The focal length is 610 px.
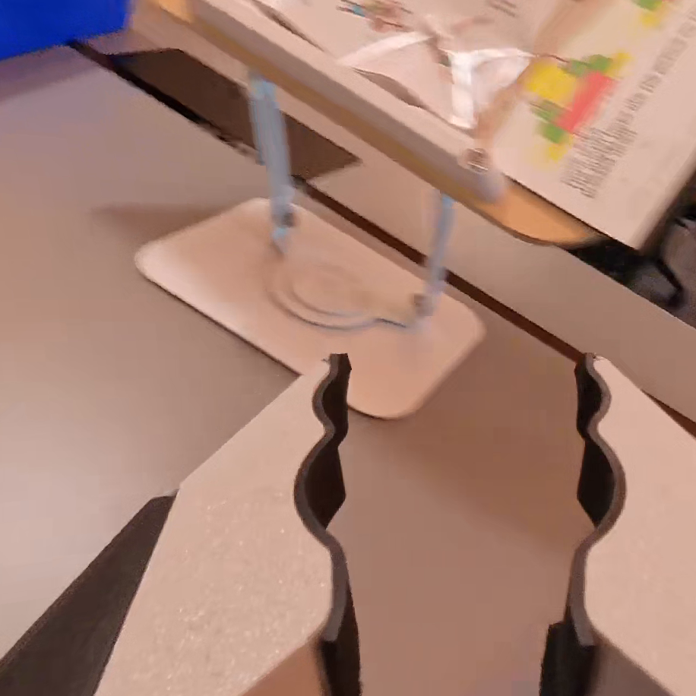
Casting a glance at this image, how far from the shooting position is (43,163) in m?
0.540

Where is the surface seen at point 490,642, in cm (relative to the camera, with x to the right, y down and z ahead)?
(7.7, 15.9, 30.3)

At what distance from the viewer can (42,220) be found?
0.488 metres

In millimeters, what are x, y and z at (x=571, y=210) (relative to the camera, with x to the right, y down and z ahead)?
(117, -70, 309)

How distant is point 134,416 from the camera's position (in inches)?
14.76

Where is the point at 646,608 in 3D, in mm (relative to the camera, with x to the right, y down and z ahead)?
(36, 31, 65)

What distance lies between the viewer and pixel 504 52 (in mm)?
334

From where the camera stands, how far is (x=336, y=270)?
0.508 meters

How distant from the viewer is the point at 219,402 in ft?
1.296

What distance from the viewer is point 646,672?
0.189 ft

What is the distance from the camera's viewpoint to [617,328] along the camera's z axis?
0.563 metres

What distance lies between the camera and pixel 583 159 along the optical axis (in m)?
0.313

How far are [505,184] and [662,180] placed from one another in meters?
0.079
